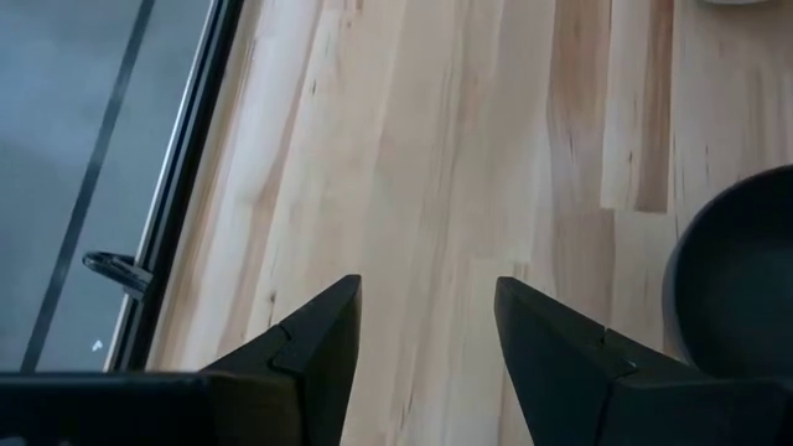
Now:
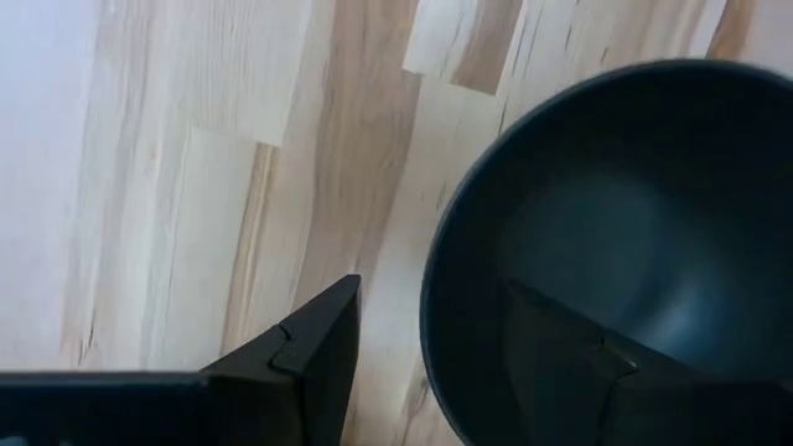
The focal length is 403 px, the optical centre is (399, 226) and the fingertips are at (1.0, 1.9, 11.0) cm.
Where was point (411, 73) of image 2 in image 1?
[606, 210]
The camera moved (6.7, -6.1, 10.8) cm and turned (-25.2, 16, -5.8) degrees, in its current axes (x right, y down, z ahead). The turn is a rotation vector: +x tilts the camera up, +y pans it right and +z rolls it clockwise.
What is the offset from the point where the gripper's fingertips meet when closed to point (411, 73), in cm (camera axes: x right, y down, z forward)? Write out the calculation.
In image 1: (606, 210)
Lens distortion: small
With the camera's turn undone = (606, 210) rotated by (25.2, -16, 5.8) degrees = (501, 44)
Disparity in x = 501 - 411 = 90 px
Pixels from centre = 501 - 399 = 102 px
Depth = (focal length · move right - pixels from centre · move ahead) / disparity = (403 · 6.7 - 102 · 10.8) / 90 = (2700.1 - 1101.6) / 90 = 1598.5 / 90 = 17.8 cm
Right of the camera = (x - centre x) · depth / focal length = (411 - 399) · 17.8 / 403 = 0.5 cm
Down from the camera = (y - centre y) · depth / focal length = (73 - 226) · 17.8 / 403 = -6.8 cm
Offset = (right, down, depth) - fingertips = (0.5, -6.8, 17.8) - (1.0, 1.9, 11.0) = (-0.5, -8.7, 6.8) cm
Would the fingertips close on that exact spot? no
